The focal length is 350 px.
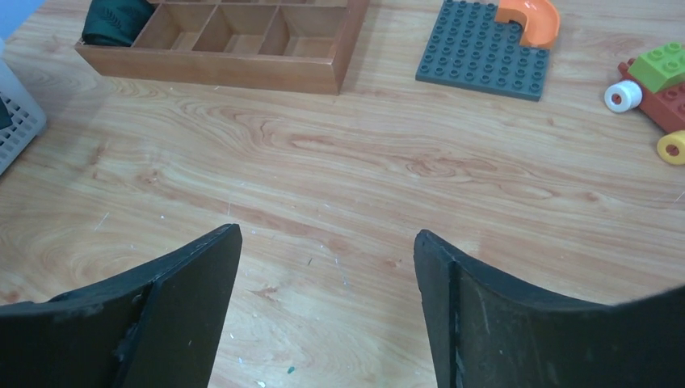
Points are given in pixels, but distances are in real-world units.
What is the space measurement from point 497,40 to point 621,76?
0.415 feet

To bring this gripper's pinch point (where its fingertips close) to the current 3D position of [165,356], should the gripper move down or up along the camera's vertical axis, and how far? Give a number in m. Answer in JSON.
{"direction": "down", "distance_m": 0.023}

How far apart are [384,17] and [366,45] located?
0.176ft

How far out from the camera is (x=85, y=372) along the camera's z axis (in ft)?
0.201

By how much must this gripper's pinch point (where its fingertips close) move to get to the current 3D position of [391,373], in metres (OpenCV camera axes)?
(0.046, 0.119, 0.111)

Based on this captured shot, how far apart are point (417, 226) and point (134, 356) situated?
0.859ft

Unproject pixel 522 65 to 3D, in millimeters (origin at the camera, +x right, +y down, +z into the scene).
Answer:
(193, -133, 361)

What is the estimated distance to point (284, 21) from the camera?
43.1 cm

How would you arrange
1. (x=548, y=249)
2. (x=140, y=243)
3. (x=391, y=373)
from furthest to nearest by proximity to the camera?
(x=140, y=243) > (x=548, y=249) > (x=391, y=373)

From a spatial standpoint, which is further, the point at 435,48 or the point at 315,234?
the point at 435,48

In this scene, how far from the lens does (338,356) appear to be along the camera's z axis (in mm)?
271

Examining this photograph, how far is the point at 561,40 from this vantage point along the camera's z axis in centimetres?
38.0

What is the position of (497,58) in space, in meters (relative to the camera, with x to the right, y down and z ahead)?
(0.172, -0.144, 0.372)

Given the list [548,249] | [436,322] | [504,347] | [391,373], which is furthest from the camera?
[548,249]

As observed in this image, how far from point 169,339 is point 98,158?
1.336 ft

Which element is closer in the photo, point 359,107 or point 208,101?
point 359,107

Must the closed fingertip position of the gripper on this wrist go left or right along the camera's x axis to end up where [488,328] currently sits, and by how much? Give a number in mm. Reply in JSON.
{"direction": "right", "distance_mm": 38}

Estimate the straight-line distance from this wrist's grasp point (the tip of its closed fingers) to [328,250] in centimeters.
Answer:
16.6

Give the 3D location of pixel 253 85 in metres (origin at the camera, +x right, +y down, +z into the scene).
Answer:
(-0.103, -0.128, 0.415)

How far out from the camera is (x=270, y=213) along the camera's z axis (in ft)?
1.110

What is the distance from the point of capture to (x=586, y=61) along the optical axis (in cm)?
36.1

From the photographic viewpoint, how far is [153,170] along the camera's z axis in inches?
15.21

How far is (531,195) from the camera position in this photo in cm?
30.6

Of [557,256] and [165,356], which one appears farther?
[557,256]

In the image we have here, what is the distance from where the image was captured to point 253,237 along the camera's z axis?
32.9 centimetres

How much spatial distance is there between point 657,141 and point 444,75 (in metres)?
0.201

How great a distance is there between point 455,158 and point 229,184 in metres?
0.231
